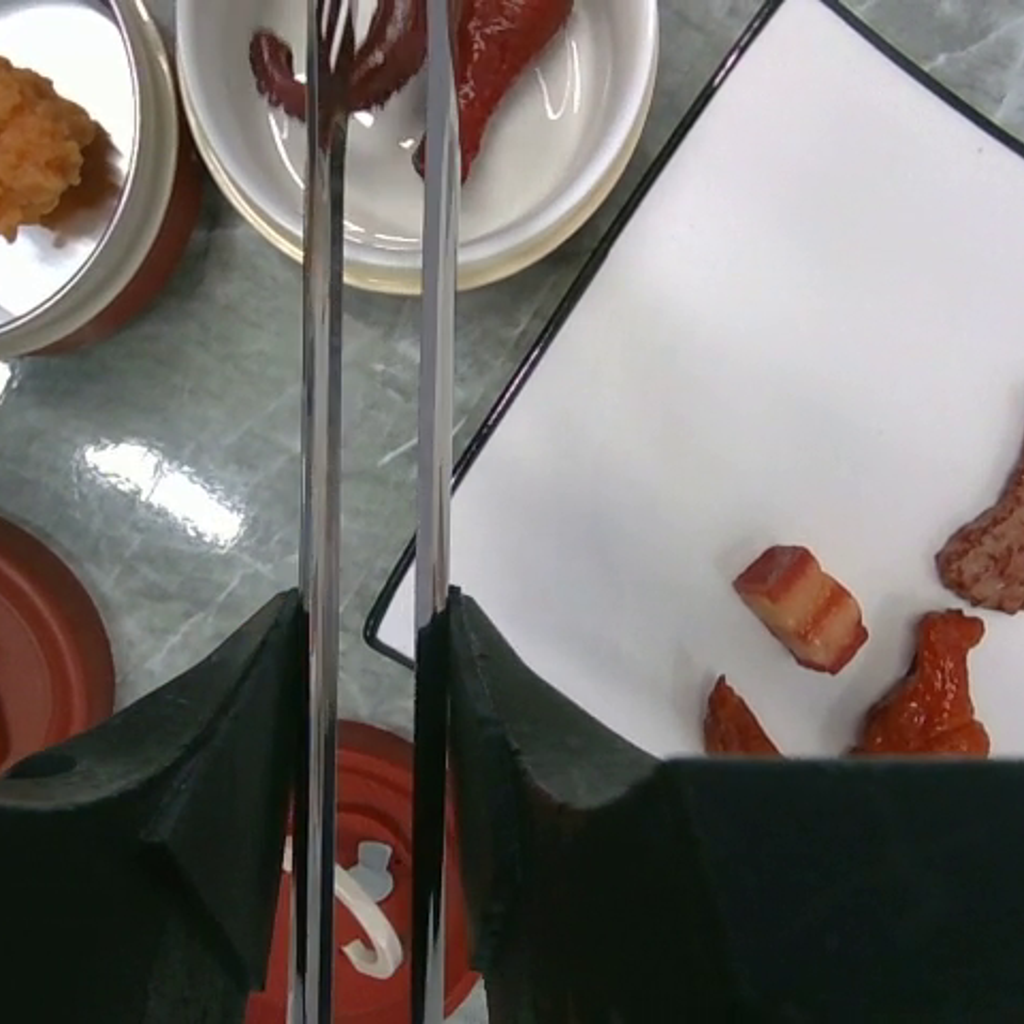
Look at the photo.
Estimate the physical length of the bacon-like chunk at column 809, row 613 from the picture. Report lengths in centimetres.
3.8
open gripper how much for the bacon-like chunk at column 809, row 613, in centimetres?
2.3
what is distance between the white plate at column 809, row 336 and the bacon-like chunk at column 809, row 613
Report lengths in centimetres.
8.0
